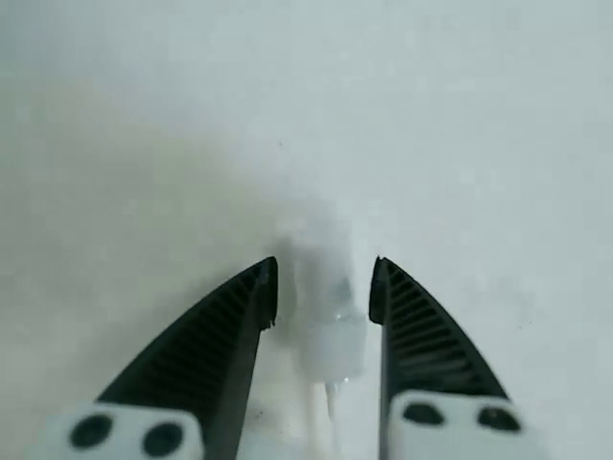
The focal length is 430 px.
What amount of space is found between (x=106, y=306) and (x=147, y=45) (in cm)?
8.7

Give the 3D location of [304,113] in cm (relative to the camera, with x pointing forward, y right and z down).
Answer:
(15.7, -0.3, -4.2)

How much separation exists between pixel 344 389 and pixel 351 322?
2.8 centimetres

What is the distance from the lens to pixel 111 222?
0.472 feet

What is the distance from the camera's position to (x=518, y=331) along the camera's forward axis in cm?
18.7

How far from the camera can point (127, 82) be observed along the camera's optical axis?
0.141 m

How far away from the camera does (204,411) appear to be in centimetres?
8.6

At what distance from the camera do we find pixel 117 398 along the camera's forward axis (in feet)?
0.275

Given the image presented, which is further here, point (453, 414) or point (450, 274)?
point (450, 274)

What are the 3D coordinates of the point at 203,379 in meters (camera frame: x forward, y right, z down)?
(0.093, -0.024, 0.032)

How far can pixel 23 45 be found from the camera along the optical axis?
133 millimetres

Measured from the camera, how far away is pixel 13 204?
0.447 feet

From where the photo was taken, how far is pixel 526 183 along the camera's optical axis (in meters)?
0.178

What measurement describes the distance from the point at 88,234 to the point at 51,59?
0.183ft

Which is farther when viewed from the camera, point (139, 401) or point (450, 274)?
point (450, 274)

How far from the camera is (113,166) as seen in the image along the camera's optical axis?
0.467ft

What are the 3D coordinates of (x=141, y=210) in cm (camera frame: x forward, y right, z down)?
(14.6, -5.8, -0.7)

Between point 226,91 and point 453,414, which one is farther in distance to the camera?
point 226,91

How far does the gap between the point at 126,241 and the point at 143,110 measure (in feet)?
0.143

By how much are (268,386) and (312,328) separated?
0.090 ft

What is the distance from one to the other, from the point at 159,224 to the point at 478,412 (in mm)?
113
